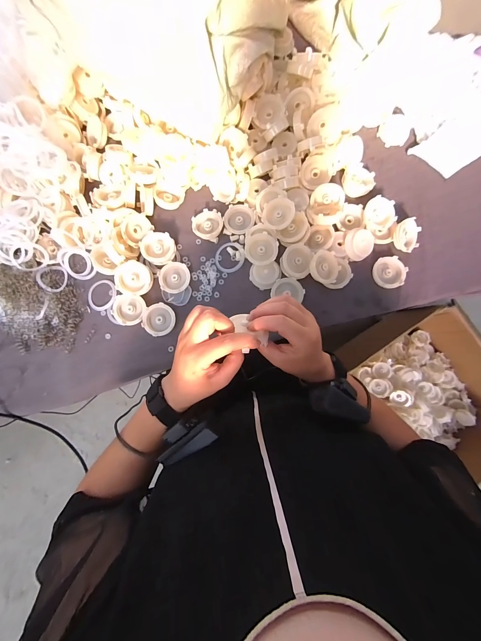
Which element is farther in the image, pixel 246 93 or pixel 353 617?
pixel 246 93

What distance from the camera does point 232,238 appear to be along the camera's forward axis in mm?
464

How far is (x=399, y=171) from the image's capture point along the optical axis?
474mm

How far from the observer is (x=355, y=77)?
1.560 feet

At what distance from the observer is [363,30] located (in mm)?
441

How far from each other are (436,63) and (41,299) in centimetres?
82.3

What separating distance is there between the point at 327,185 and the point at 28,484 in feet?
5.18

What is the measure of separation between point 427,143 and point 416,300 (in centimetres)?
29.2

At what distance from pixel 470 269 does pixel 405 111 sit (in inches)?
12.34

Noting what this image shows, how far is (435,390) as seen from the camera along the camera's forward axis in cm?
82.8

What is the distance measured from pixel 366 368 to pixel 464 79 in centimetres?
69.0

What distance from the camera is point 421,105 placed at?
46.7cm

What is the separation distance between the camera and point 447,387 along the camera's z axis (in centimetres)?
87.5

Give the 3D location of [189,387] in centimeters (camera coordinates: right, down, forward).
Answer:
(-5.3, 7.0, 26.8)

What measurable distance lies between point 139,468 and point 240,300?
0.941ft

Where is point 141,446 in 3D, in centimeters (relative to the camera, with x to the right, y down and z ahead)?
(-11.8, 14.9, 30.4)

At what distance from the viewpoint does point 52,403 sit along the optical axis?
1.471 feet

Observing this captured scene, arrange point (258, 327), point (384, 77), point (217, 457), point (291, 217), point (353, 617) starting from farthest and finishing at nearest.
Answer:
1. point (384, 77)
2. point (291, 217)
3. point (217, 457)
4. point (258, 327)
5. point (353, 617)

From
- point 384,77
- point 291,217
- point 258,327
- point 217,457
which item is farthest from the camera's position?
point 384,77

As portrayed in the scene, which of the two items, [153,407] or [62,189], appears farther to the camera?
[62,189]

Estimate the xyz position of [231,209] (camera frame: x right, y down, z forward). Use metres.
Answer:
(-0.016, -0.198, 0.460)

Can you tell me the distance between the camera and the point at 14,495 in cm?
111.0

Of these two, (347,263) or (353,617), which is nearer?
(353,617)
